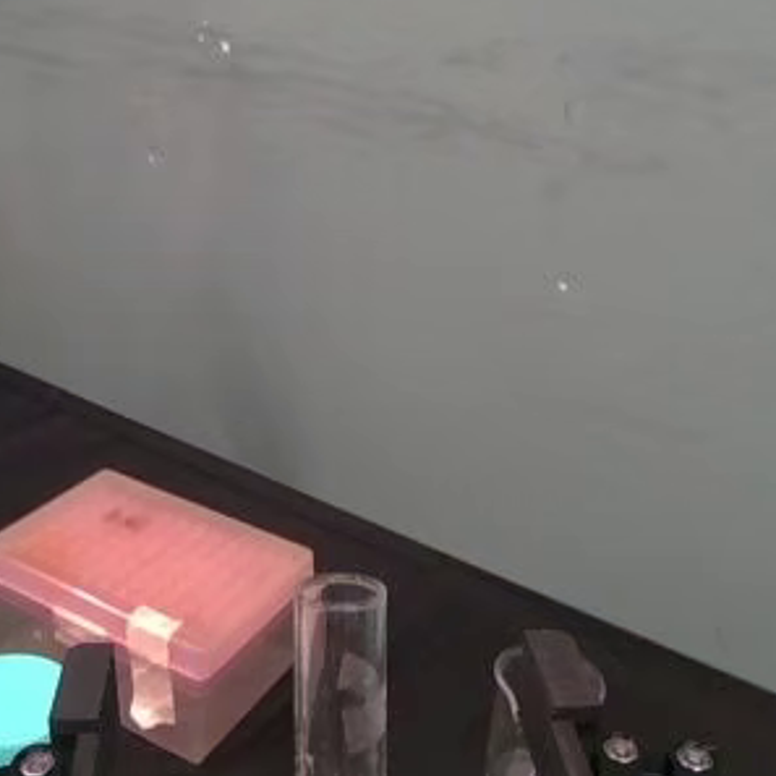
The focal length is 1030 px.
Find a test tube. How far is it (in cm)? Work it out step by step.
Pixel: (340, 607)
Edge pixels: (296, 727), (385, 727)
Apparent size = 385 - 296 = 89 px
Physical size: about 1.8 cm
Depth = focal length * physical size / apparent size = 1030 * 1.8 / 89 = 20.8 cm
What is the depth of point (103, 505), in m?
0.458
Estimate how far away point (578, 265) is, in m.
0.741
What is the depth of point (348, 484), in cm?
93.4
